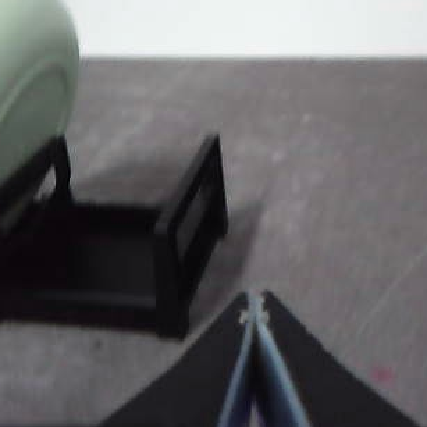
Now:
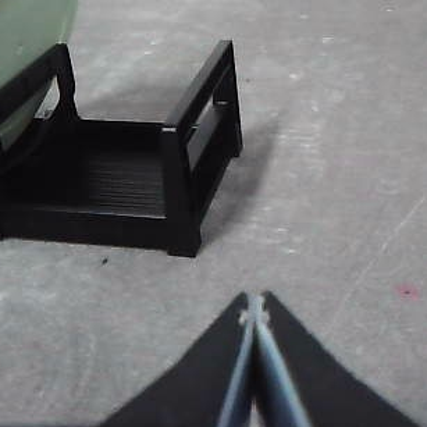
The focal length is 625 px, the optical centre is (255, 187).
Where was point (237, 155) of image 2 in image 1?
[223, 237]
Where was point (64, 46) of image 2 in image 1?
[62, 137]
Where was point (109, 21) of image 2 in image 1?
[100, 98]
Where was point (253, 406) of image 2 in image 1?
on the gripper
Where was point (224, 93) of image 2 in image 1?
[211, 183]
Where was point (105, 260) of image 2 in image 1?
[97, 344]
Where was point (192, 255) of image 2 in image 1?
[181, 338]
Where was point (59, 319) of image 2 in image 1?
[54, 405]
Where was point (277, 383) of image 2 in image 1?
on the gripper
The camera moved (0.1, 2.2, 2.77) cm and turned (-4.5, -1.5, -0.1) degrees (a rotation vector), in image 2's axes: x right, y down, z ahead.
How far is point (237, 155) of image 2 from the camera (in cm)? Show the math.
Match in image 1: (223, 237)
Lens distortion: small
Corrected for the turn = (223, 237) rotated by (4.5, 1.5, 0.1) degrees = (239, 188)
Disparity in y = 188 - 155 = 33 px
Pixels from centre = 188 - 187 = 1 px
Depth = (focal length × move down - pixels from centre × move ahead) / disparity = (625 × 2.2 - 1 × 2.77) / 33 = (1375 - 2.77) / 33 = 1372.23 / 33 = 41.6 cm
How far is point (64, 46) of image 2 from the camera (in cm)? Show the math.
Match in image 1: (62, 137)
Lens distortion: small
Corrected for the turn = (62, 137) rotated by (4.5, 1.5, 0.1) degrees = (78, 87)
Disparity in y = 87 - 46 = 41 px
Pixels from centre = 87 - 187 = -100 px
Depth = (focal length × move down - pixels from centre × move ahead) / disparity = (625 × 2.2 - (-100) × 2.77) / 41 = (1375 - (-277)) / 41 = 1652 / 41 = 40.3 cm
